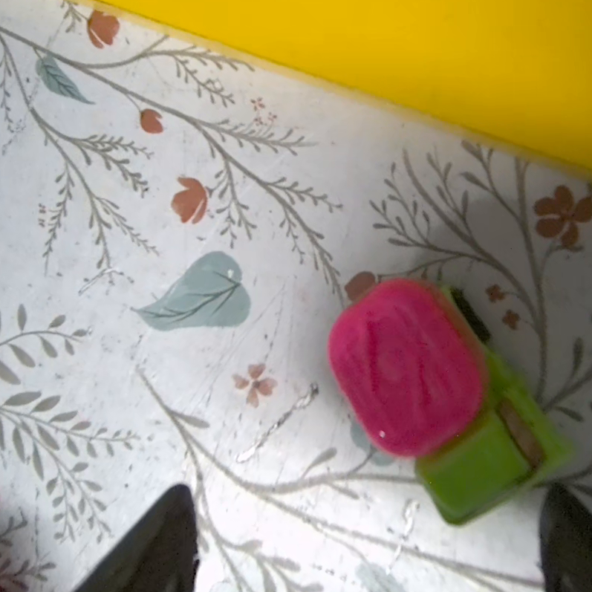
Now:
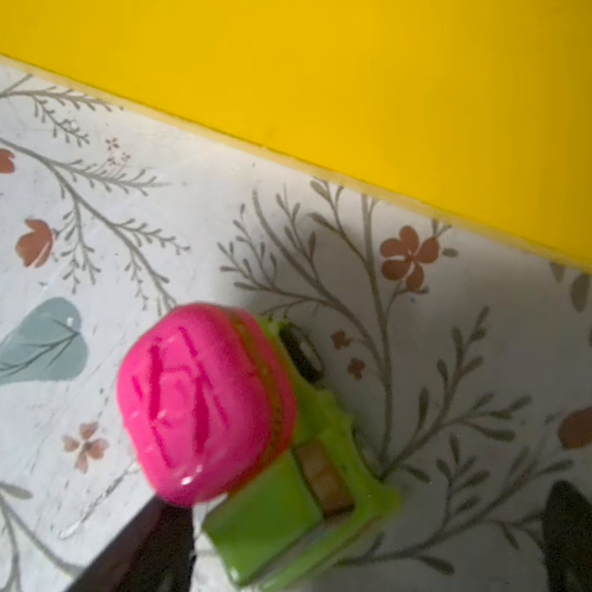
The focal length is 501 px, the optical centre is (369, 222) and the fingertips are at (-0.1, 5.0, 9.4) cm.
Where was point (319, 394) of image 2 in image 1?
[494, 354]
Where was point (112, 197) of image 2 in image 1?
[262, 157]
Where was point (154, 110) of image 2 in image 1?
[298, 72]
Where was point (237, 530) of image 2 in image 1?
[453, 477]
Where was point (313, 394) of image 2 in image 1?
[489, 354]
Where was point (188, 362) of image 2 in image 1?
[404, 339]
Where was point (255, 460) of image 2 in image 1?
[469, 421]
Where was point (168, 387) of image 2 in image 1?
[385, 359]
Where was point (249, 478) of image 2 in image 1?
[462, 435]
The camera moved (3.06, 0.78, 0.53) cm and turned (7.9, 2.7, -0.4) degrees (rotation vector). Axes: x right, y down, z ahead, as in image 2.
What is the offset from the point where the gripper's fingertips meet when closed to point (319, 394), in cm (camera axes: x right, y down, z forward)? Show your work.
In image 1: (494, 354)
Lens distortion: small
Corrected for the turn = (494, 354) rotated by (-7.9, -2.7, 0.4) degrees = (473, 430)
Disparity in x = 473 - 319 = 154 px
Pixels from centre = 473 - 369 = 104 px
Depth = (focal length * move right - pixels from centre * move ahead) / disparity = (501 * 3.06 - 104 * 0.53) / 154 = (1533.06 - 55.12) / 154 = 1477.94 / 154 = 9.6 cm
Right of the camera ~ -0.9 cm
Down from the camera ~ 3.1 cm
Offset = (right, down, depth) - fingertips = (-0.9, 3.1, 9.6) - (-0.1, 5.0, 9.4) = (-0.8, -1.9, 0.2) cm
Is that point where the fingertips would close? maybe
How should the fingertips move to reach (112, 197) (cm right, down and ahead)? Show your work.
In image 1: (262, 157)
Lens distortion: small
Corrected for the turn = (262, 157) rotated by (-7.9, -2.7, 0.4) degrees = (238, 225)
Disparity in x = 238 - 112 = 126 px
Pixels from centre = 238 - 369 = -131 px
Depth = (focal length * move right - pixels from centre * move ahead) / disparity = (501 * 3.06 - (-131) * 0.53) / 126 = (1533.06 - (-69.43)) / 126 = 1602.49 / 126 = 12.7 cm
Right of the camera = (x - centre x) * depth / focal length = (112 - 369) * 12.7 / 501 = -6.5 cm
Down from the camera = (y - centre y) * depth / focal length = (197 - 222) * 12.7 / 501 = -0.6 cm
Offset = (right, down, depth) - fingertips = (-6.5, -0.6, 12.7) - (-0.1, 5.0, 9.4) = (-6.4, -5.6, 3.3) cm
Is that point where the fingertips would close? no
